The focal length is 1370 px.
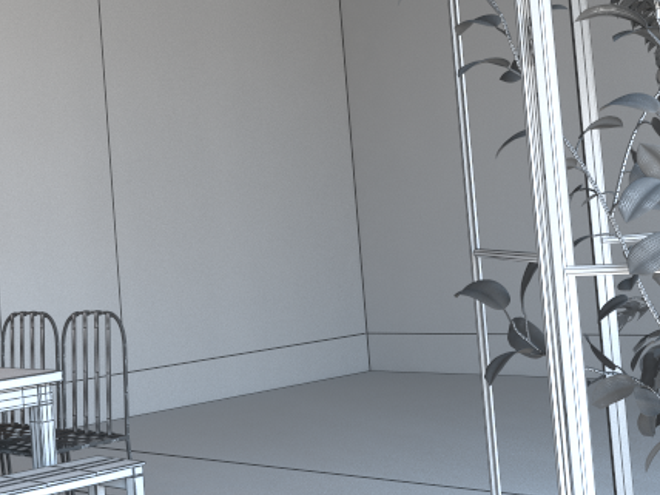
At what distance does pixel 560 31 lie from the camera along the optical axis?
32.8ft

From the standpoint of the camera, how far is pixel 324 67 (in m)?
11.4

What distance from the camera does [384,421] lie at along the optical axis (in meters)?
8.70

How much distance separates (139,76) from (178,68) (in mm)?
376

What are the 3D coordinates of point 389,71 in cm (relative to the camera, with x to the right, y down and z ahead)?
(49, -145, 1121)

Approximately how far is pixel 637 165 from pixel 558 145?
258mm

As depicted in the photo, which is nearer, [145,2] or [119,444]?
[119,444]

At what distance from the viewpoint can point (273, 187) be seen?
1092 centimetres

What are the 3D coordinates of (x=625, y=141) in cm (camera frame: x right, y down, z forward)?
(208, -75, 970)

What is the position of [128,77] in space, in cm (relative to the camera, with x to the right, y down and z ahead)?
(-148, -124, 993)

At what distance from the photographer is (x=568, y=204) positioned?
120 inches

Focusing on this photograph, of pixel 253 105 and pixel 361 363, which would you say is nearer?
pixel 253 105

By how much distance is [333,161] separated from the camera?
37.5 ft

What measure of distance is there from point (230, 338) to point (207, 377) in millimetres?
365

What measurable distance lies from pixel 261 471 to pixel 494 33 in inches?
178

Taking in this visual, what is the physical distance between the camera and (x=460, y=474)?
6.82 m

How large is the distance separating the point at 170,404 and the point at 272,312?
1.22 metres

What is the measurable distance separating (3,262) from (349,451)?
2.88 m

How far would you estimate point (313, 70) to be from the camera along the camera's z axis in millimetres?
11294

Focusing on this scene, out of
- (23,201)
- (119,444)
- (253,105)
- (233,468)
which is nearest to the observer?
(233,468)

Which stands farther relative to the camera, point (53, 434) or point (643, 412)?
point (53, 434)

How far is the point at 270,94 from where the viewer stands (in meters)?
10.9

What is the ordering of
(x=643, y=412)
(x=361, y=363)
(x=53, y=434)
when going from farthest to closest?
(x=361, y=363)
(x=53, y=434)
(x=643, y=412)
